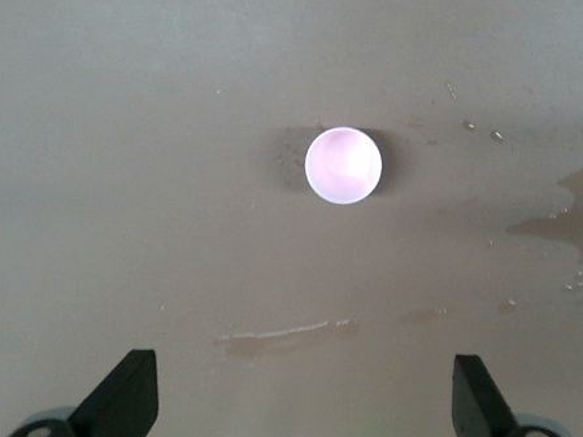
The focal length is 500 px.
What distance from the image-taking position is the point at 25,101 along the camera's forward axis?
1.996 ft

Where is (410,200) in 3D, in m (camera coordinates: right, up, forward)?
(0.141, 0.022, 0.584)

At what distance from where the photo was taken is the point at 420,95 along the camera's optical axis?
547 mm

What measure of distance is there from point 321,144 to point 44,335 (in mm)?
451

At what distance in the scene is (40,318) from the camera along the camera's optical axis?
695 mm

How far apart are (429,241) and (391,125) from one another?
0.148m

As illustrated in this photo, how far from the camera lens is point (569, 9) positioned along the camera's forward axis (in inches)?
19.60

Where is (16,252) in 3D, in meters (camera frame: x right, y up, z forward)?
(-0.346, -0.042, 0.670)

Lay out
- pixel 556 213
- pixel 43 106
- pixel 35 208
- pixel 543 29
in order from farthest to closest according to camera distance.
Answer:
pixel 35 208 > pixel 43 106 > pixel 556 213 > pixel 543 29

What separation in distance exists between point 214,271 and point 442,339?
0.299 metres

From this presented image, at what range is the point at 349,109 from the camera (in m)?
0.562

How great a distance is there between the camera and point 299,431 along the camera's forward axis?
2.292 feet

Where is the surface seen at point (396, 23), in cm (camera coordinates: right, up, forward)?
(11.4, 21.2, 52.7)

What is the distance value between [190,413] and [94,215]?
0.972 feet

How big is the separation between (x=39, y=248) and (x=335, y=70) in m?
0.432

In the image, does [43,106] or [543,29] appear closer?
[543,29]

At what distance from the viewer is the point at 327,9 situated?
1.747 feet

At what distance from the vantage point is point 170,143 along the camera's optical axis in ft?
1.972

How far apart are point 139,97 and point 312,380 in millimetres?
415

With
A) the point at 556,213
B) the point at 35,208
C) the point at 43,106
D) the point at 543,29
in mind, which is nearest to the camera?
the point at 543,29

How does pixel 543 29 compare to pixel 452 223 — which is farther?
pixel 452 223

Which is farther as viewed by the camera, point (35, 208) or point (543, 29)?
point (35, 208)

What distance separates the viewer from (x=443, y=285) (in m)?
0.611
